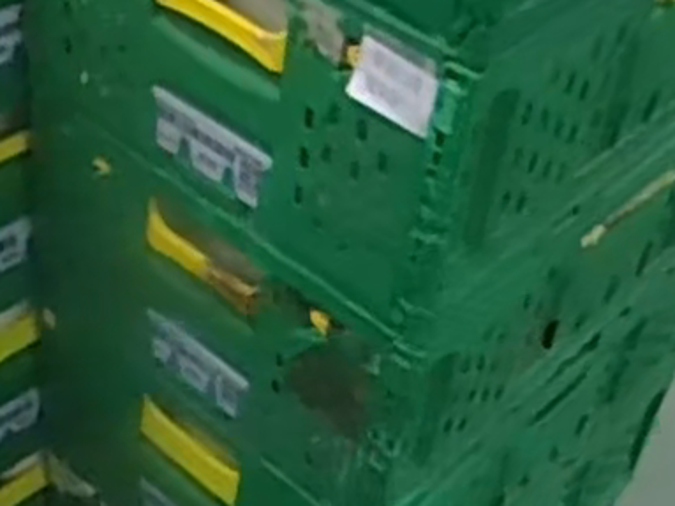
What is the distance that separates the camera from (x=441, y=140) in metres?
0.74

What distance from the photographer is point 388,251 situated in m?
0.81

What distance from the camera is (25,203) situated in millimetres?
1091

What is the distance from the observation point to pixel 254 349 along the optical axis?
3.129 ft

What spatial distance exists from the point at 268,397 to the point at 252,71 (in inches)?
10.49

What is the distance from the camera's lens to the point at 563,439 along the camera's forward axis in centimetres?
127.2

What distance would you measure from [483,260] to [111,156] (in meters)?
0.31

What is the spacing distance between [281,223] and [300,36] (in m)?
0.14

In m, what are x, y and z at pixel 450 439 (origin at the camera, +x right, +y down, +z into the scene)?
(0.085, 0.143, 0.983)

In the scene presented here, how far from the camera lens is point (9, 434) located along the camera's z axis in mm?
1246

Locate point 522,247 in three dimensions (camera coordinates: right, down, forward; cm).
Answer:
(12.5, -0.3, 88.1)

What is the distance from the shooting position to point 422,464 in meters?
0.98

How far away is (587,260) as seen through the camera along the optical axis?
3.439 feet

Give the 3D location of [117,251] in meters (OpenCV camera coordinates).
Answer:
(-0.179, -0.001, 1.034)

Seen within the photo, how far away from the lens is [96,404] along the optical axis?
1194mm

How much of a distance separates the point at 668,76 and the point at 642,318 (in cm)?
34.2

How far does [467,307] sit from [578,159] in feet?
0.41

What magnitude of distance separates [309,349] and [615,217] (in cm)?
29.7
